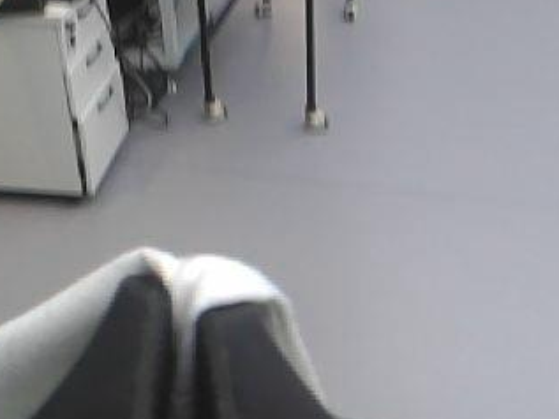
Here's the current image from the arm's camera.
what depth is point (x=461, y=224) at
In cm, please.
215.4 cm.
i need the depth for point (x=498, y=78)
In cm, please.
275.6 cm.
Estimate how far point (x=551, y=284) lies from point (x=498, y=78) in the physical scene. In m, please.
0.964 m.
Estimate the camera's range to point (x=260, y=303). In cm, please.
11.1 cm.
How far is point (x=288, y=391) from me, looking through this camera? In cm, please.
9.0 cm.
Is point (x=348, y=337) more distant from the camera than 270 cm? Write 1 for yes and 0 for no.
0
